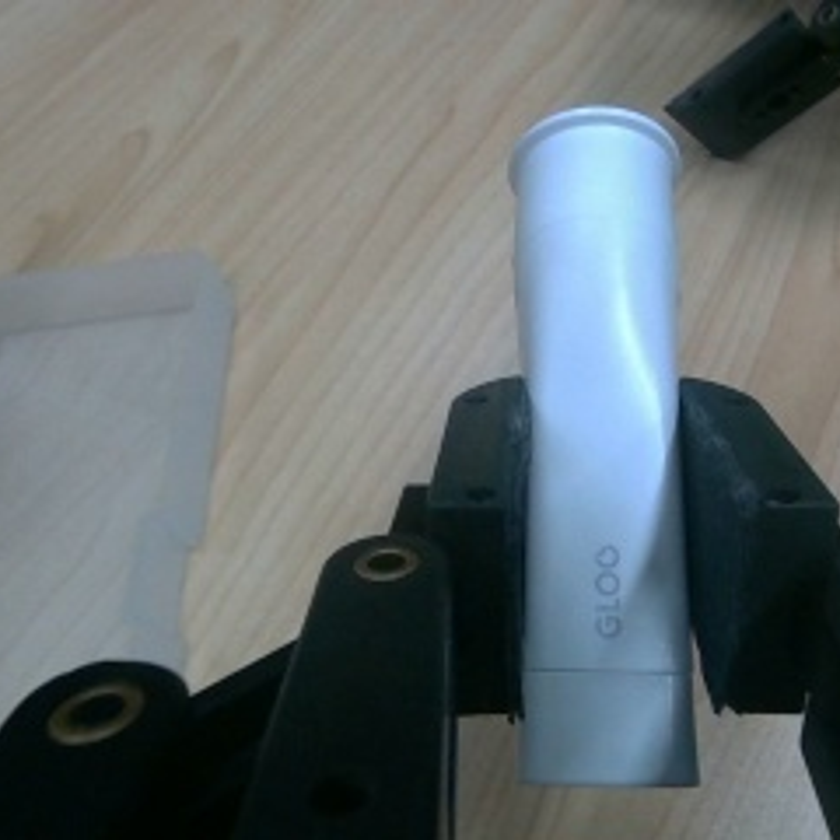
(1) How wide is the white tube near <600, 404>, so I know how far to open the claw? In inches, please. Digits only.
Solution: 0.7
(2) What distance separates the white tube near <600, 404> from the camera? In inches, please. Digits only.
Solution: 3.5
